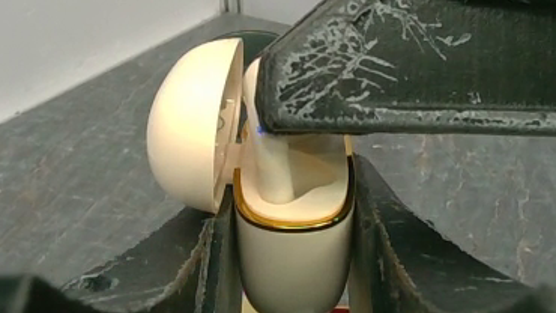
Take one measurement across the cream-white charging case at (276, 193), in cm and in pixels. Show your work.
Real size ≈ 5.1 cm
Endpoints: (176, 63), (345, 282)
Size in pixels = √((345 − 176)² + (282 − 63)²) = 277 px
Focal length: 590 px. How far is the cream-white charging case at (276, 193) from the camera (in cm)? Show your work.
Distance from the camera = focal length × real size ÷ size in pixels = 590 × 5.1 ÷ 277 = 10.9 cm
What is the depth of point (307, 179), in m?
0.104
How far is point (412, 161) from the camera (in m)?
0.583
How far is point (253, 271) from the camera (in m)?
0.106
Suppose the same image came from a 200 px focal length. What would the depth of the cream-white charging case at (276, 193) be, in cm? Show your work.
Distance from the camera = focal length × real size ÷ size in pixels = 200 × 5.1 ÷ 277 = 3.7 cm
